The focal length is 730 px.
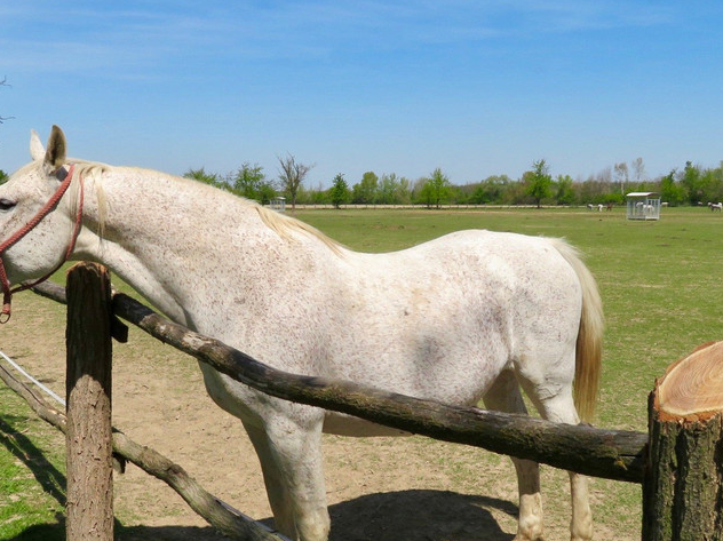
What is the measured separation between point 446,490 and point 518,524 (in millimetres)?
1106

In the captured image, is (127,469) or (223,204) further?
(127,469)

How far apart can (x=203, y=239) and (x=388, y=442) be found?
3950mm

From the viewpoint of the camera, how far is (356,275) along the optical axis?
3.65 metres

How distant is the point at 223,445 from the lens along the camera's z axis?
655 centimetres

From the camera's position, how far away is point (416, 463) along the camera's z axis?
20.6 feet

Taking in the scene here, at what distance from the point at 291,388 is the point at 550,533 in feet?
10.3

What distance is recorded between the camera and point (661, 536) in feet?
4.67

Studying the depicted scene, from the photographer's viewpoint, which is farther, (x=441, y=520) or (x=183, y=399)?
(x=183, y=399)

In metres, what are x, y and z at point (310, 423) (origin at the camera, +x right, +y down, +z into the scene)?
(-0.24, 0.72, 3.40)

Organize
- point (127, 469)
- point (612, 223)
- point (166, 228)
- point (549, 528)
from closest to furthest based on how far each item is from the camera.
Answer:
point (166, 228), point (549, 528), point (127, 469), point (612, 223)

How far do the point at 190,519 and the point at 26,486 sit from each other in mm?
1392

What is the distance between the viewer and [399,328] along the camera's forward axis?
3.60 metres

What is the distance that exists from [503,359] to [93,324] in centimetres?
223

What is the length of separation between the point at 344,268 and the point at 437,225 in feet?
134

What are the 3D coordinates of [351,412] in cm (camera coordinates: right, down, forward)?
(-3, 45, 230)

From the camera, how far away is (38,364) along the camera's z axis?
30.5ft

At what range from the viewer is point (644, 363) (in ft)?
31.4

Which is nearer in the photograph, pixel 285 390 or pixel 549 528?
pixel 285 390

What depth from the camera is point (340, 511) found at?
5.20 metres

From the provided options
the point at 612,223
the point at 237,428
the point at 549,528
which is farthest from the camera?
the point at 612,223

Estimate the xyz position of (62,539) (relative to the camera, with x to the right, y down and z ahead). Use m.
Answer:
(-1.91, 1.72, 4.49)

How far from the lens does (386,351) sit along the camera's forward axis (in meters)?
3.55
